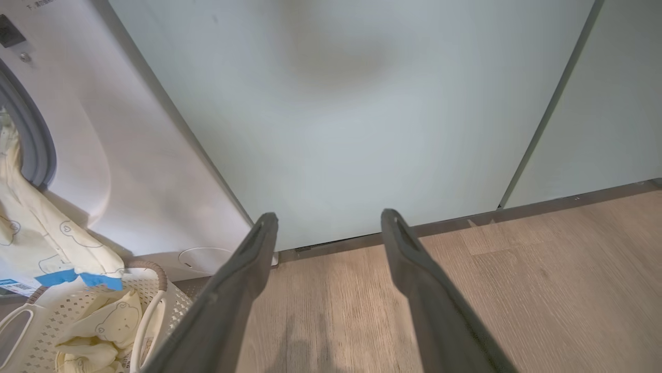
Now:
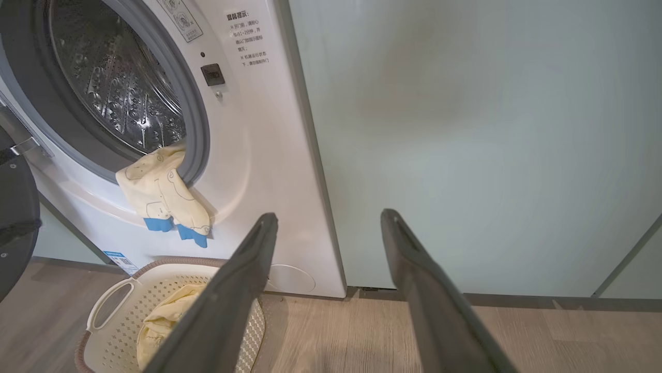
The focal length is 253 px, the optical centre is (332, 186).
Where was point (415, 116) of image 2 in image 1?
[272, 45]
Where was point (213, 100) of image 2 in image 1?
[22, 66]
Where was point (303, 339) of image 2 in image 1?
hidden
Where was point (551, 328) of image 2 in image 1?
[469, 245]
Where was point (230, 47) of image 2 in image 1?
out of view
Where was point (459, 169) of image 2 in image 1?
[341, 104]
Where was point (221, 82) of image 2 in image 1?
[20, 39]
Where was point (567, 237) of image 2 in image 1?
[463, 158]
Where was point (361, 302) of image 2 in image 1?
[295, 264]
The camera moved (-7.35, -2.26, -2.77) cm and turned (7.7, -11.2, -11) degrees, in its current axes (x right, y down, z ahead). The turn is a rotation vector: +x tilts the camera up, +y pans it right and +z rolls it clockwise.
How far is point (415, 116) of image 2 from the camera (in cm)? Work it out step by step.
Same point in image 1: (272, 45)
Lens distortion: small
Without the rotation = (272, 45) rotated by (-7.7, 11.2, 11) degrees = (347, 85)
Shift in x = 347 − 415 = -68 px
Pixels from centre = 347 − 332 = 15 px
Depth = (focal length × move right − pixels from centre × move ahead) ÷ shift = (253 × (-7.35) − 15 × (-2.77)) ÷ (-68) = (-1859.55 − (-41.55)) ÷ (-68) = -1818 ÷ (-68) = 26.7 cm
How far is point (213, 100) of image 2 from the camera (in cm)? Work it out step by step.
Same point in image 1: (22, 66)
Lens distortion: too large to triangulate
Estimated depth ≈ 30.7 cm
